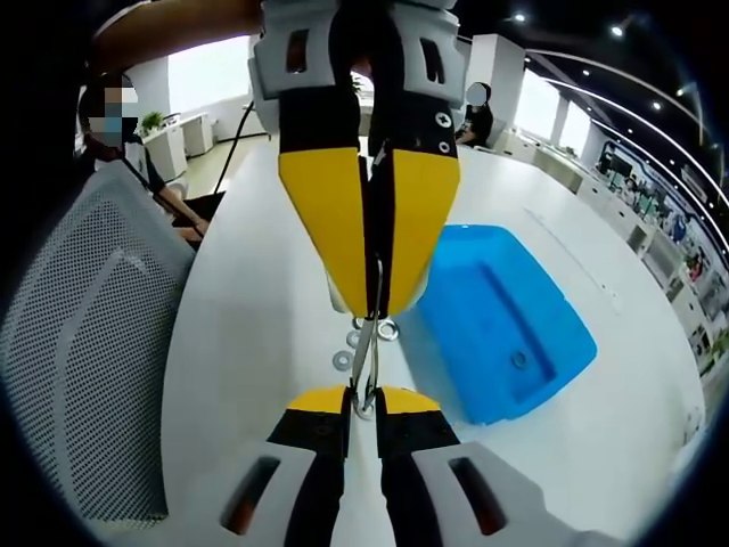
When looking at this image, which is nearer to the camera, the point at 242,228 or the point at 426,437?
the point at 426,437

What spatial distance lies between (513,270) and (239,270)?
0.280 m

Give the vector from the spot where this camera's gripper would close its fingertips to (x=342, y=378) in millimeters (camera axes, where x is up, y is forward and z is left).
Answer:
(-8, 32, 22)

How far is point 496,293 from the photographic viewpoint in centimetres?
22.6

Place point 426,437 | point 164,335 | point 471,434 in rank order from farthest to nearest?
point 164,335, point 471,434, point 426,437

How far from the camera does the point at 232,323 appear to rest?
0.579ft

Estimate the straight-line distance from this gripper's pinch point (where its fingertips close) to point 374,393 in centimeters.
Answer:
2.5

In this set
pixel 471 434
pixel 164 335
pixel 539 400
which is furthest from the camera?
pixel 164 335

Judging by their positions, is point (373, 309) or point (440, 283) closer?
point (373, 309)

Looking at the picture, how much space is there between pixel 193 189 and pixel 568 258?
285.7 centimetres

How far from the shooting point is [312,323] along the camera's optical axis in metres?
0.187

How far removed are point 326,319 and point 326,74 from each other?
0.169m

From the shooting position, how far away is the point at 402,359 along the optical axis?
172mm

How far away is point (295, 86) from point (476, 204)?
1.323 feet

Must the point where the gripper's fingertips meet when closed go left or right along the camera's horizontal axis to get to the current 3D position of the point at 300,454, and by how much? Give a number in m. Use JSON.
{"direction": "left", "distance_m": 0.024}

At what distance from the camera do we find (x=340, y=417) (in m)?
0.075

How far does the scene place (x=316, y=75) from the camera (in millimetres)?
51

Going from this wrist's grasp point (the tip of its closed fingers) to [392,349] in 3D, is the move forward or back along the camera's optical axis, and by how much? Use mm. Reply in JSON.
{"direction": "forward", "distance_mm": 52}

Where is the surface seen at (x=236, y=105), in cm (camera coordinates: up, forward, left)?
(290.6, 282.0, 220.4)

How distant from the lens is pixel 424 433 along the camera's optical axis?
6.6 centimetres

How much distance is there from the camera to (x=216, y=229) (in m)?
0.265

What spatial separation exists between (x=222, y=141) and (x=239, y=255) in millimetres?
4650

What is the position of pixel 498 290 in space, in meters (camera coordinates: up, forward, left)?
(-0.013, 0.230, -0.139)

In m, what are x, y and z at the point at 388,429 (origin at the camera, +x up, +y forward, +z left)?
(-0.051, 0.070, -0.007)

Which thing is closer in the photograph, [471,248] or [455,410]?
[455,410]

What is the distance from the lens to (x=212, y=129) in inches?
116.12

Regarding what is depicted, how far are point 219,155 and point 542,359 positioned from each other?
3991 millimetres
